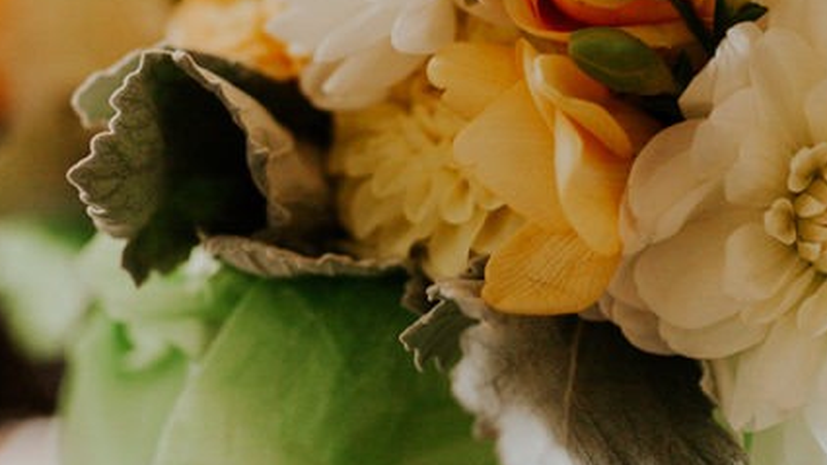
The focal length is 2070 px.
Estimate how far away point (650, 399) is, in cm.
31.6
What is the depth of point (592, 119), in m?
0.312
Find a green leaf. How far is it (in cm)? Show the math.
Position in the image: (199, 160)
Opposite edges: (82, 115), (325, 189)
Span in pixels = √((325 - 82)² + (189 - 115)²) = 254 px
Real span ≈ 4.1 cm
Depth = focal length · real span / span in pixels = 2070 · 4.1 / 254 = 33.4 cm
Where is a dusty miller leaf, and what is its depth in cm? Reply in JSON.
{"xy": [602, 434], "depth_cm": 30.5}
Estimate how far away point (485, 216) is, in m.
0.328
